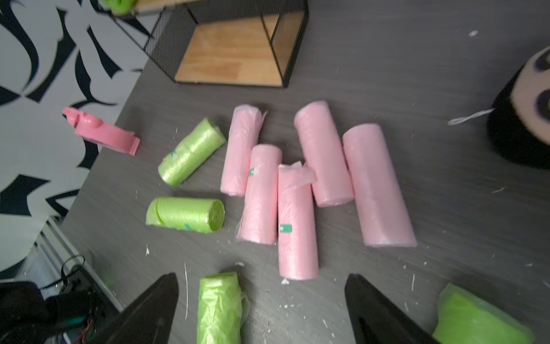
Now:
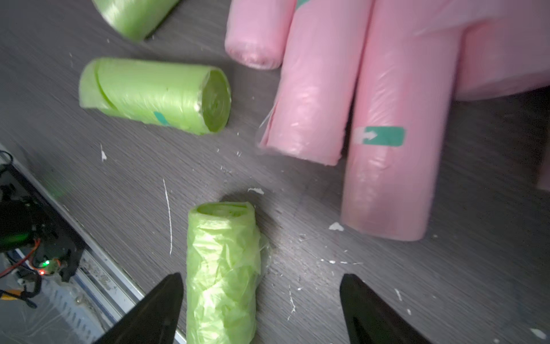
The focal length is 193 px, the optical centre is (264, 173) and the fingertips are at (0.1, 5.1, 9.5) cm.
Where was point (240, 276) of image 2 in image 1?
[228, 317]
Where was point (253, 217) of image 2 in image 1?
[237, 279]
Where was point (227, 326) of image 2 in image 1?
out of view
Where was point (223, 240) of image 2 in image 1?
[218, 292]
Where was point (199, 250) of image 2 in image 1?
[205, 301]
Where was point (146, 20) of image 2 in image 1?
[182, 176]
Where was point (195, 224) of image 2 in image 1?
[203, 284]
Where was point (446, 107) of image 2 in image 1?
[311, 212]
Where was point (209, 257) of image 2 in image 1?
[210, 304]
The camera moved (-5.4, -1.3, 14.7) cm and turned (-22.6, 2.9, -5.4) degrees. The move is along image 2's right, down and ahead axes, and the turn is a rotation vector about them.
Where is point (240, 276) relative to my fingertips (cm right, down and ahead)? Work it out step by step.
Match in image 1: (228, 317)
Lens distortion: small, but non-square pixels can throw off triangulation
Estimated depth ≈ 14.6 cm
Right of the camera ≈ -1.8 cm
Down from the camera ≈ 7.3 cm
Offset = (right, down, depth) - fingertips = (-1.8, 7.3, 14.6) - (0.1, 5.1, 9.5) = (-1.9, 2.2, 5.1) cm
Between the fingers? no
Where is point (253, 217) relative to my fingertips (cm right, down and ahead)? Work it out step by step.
Match in image 1: (237, 279)
Lens distortion: small
With the camera's turn undone = (237, 279) rotated by (22.6, -2.9, 5.4) degrees = (225, 191)
Shift in x = 225 - 253 = -28 px
Pixels from centre = 225 - 264 = -39 px
Depth = (focal length · move right - pixels from centre · move ahead) / shift = (193 · (-5.4) - (-39) · 14.7) / (-28) = (-1042.2 - (-573.3)) / (-28) = -468.9 / (-28) = 16.7 cm
Right of the camera ≈ -0.9 cm
Down from the camera ≈ 3.5 cm
Offset = (right, down, depth) - fingertips = (-0.9, 3.5, 16.7) - (0.1, 5.1, 9.5) = (-1.0, -1.6, 7.2) cm
Between the fingers? no
